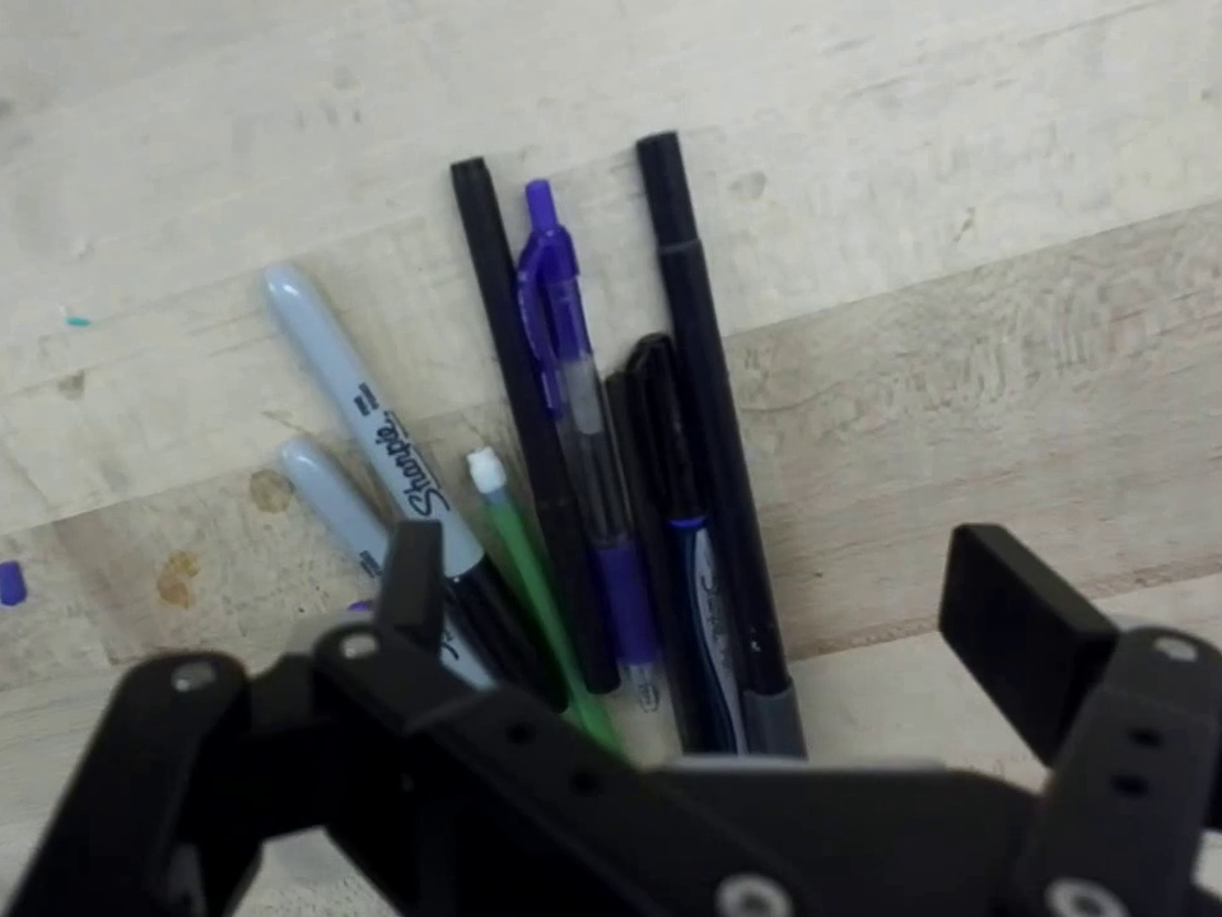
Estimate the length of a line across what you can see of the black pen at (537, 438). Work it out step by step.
Real span: about 13.5 cm
Edge pixels: (468, 161), (602, 692)
Span in pixels = sqrt((602 - 468)^2 + (692 - 161)^2) = 548 px
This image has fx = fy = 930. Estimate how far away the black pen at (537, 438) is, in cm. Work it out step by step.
Depth = focal length * real span / span in pixels = 930 * 13.5 / 548 = 22.9 cm
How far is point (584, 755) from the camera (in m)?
0.089
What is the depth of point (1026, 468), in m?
0.224
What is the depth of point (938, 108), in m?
0.194
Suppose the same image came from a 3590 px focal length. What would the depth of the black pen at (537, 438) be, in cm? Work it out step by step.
Depth = focal length * real span / span in pixels = 3590 * 13.5 / 548 = 88.4 cm
